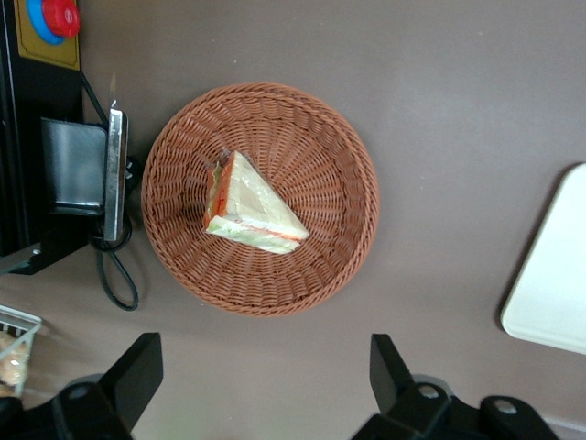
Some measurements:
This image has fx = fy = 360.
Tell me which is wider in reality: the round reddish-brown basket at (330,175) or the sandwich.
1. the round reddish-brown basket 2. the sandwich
1
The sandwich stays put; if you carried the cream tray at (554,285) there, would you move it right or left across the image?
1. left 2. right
1
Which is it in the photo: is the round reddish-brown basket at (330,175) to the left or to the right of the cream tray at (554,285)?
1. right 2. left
2
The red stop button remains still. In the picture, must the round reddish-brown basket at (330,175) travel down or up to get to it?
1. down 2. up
2
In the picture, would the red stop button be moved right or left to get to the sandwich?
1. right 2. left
1
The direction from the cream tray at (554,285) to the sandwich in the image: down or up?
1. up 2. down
1
